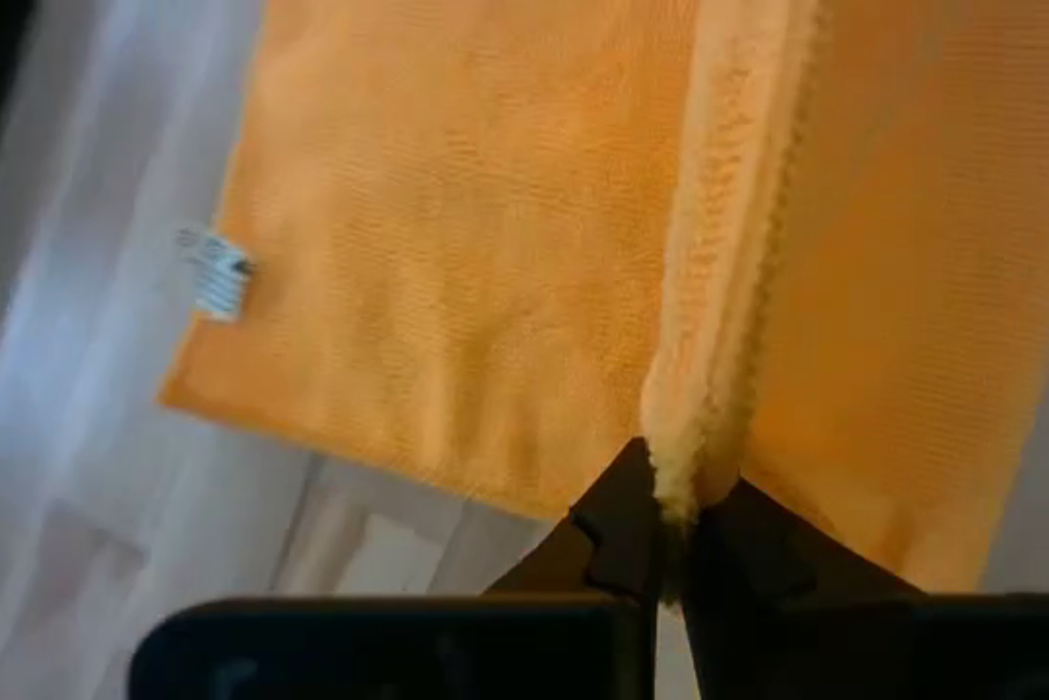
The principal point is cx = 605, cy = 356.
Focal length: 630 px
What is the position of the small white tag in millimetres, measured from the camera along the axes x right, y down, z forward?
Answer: (-117, -29, 189)
